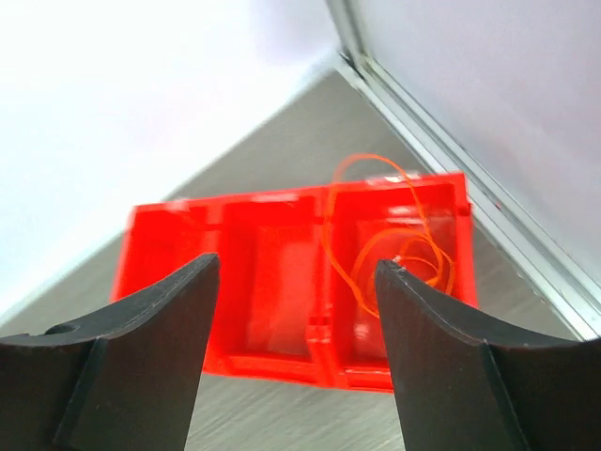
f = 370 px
What distance separates the spot at (244, 311) from the spot at (480, 331) (mm)? No need to be exact.
349

What's the range from the camera to the spot at (60, 179) (mm)? No need to be exact.
464

How far into the scene is the spot at (199, 116), counting from the camera (mm)? No need to be exact.
487

closer one? the spot at (415, 163) / the spot at (480, 331)
spot at (480, 331)

How far is the spot at (35, 270) from where the picture was taken (mm)? No need to be exact.
561

What's the depth to the spot at (433, 157) (mm)? No need to be exact.
420

Work out how far the spot at (244, 311) is from the camera's viewpoint. Measure in mm. No need to be exact.
402

